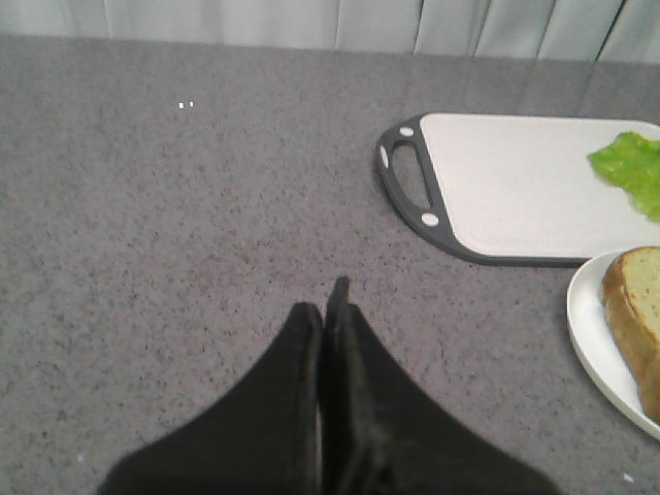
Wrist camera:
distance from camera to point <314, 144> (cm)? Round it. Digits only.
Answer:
54
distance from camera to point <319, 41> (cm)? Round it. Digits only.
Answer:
72
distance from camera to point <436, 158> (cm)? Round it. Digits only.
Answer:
53
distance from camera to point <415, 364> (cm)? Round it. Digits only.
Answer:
35
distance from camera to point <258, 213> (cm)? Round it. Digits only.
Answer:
45
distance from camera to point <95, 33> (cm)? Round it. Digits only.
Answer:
70
